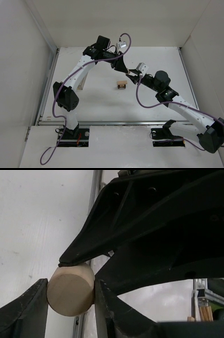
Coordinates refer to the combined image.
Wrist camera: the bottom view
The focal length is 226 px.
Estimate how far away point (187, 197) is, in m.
0.131
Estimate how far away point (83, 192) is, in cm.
57.0
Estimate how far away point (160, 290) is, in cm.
69.4
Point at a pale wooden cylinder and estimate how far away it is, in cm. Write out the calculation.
Pixel: (70, 290)
Opposite edges: (70, 266), (70, 316)
Span in the image = 316 - 266 = 50 px
Physical span ≈ 3.1 cm
Depth = focal length * physical span / span in the image = 226 * 3.1 / 50 = 14.0 cm
